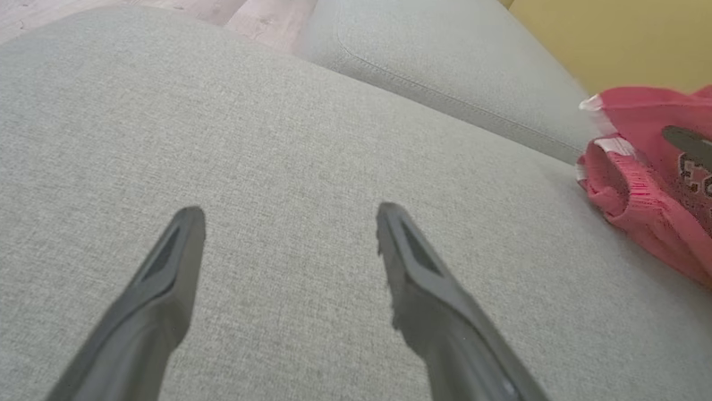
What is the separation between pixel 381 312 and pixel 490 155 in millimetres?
242

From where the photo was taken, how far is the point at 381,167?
318 mm

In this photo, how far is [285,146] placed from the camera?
290 mm

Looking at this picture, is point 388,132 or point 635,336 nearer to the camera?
point 635,336

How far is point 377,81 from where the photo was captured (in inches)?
24.60

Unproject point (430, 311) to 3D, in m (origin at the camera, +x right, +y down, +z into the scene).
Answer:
(0.013, 0.019, 0.079)

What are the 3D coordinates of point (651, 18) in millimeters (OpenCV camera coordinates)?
(578, -359, 918)

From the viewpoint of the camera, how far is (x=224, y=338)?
0.179 meters

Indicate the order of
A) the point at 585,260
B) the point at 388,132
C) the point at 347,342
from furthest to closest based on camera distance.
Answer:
the point at 388,132
the point at 585,260
the point at 347,342

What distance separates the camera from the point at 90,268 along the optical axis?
0.174 m

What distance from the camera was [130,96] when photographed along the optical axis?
269 mm

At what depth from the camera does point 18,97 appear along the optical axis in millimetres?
233

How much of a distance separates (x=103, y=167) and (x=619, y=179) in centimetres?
37.4

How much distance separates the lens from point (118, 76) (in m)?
0.283

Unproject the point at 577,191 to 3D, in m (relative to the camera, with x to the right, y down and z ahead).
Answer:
(0.197, -0.008, 0.424)

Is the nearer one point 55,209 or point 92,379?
point 92,379

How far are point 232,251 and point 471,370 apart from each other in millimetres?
161

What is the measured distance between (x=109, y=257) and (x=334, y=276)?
0.108 m

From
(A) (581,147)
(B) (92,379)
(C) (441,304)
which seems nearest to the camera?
(B) (92,379)

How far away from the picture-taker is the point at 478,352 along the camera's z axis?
71 millimetres

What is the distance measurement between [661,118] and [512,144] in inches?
5.23

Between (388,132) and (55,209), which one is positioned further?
(388,132)

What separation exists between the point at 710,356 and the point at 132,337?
36.4 cm
